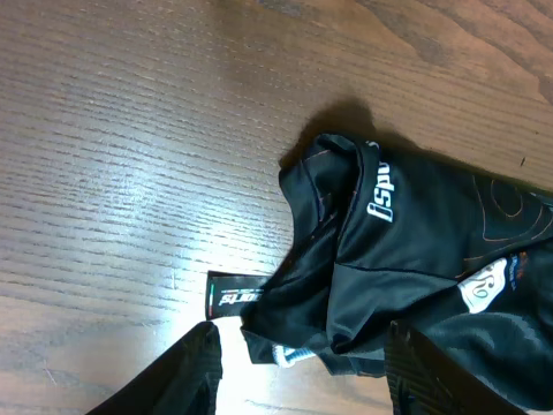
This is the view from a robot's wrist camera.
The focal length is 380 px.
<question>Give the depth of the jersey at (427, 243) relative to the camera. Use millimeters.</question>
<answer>200</answer>
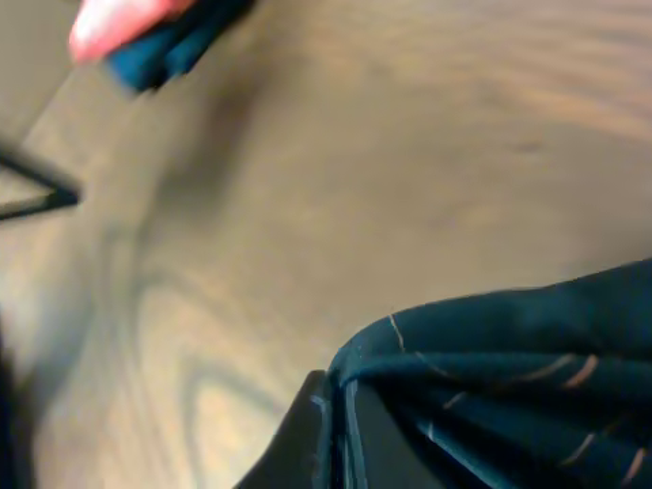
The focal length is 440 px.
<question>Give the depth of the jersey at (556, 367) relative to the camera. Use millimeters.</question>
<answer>146</answer>
